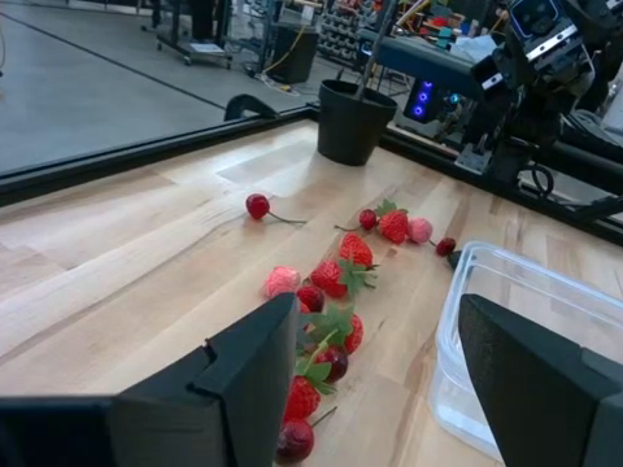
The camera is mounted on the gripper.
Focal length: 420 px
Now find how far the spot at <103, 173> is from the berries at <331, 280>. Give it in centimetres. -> 25.4
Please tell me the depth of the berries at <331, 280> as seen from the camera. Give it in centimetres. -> 32.2
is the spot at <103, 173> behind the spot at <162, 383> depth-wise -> yes
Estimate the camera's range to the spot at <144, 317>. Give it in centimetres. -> 25.9
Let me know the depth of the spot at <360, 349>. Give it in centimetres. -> 29.3
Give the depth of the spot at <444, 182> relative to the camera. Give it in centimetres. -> 61.0
